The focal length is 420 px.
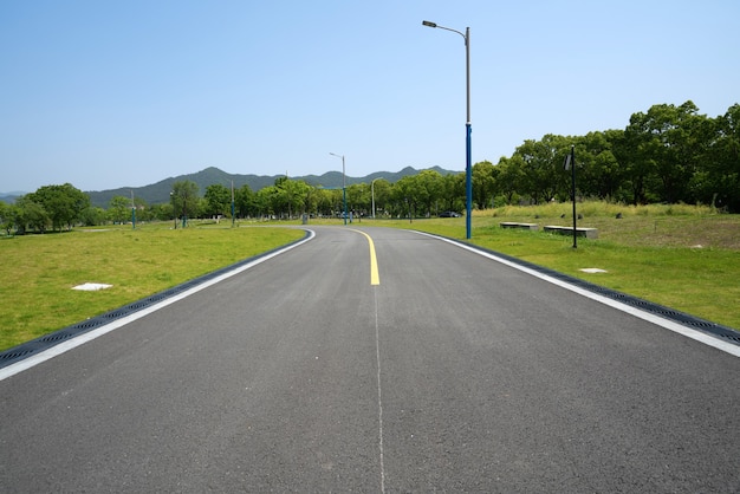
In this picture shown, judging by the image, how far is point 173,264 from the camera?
11797 millimetres

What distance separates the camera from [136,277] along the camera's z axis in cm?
942

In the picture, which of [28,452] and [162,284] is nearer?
[28,452]

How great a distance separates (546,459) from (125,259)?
12796 mm

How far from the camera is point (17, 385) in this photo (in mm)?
3508

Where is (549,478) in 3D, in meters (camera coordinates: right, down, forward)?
(0.93, 1.20, 2.17)

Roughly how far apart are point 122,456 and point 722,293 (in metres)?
8.26

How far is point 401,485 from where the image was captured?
2135 mm

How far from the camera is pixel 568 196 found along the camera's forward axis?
71.8 m

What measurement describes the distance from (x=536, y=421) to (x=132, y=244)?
719 inches

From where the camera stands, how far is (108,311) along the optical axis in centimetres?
632

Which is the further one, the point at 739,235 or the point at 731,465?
the point at 739,235

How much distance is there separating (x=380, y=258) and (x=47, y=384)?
9836mm

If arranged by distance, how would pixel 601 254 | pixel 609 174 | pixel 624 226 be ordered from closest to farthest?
pixel 601 254
pixel 624 226
pixel 609 174

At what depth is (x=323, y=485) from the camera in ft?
7.06

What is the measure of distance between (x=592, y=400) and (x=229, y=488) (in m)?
2.51

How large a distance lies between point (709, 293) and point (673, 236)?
465 inches

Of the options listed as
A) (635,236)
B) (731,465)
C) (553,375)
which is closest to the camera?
(731,465)

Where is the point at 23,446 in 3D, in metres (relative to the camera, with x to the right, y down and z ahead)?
(-2.13, 1.22, 2.57)

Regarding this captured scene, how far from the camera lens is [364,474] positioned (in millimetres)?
2229

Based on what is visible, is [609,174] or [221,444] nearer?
[221,444]

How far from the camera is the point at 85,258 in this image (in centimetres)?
1219

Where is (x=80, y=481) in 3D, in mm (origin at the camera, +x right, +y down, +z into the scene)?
(-1529, 1242, 2219)
